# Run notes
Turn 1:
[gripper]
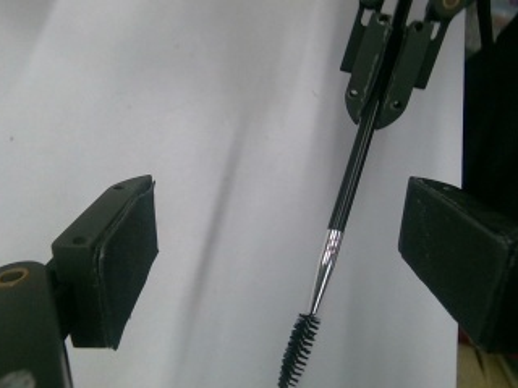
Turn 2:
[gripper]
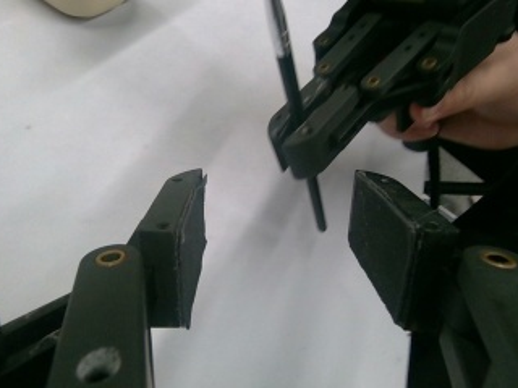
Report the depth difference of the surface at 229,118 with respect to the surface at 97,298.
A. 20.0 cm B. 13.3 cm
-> A.
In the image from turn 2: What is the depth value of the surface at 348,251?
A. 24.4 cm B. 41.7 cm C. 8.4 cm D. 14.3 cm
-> A.
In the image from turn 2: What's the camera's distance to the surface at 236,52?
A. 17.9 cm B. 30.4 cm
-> B.
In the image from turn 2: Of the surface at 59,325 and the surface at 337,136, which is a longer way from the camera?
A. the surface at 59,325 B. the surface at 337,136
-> B.
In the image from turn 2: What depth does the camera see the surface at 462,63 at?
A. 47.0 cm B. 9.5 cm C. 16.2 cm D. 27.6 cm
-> C.
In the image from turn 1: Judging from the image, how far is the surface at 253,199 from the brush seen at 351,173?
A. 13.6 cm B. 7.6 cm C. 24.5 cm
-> B.
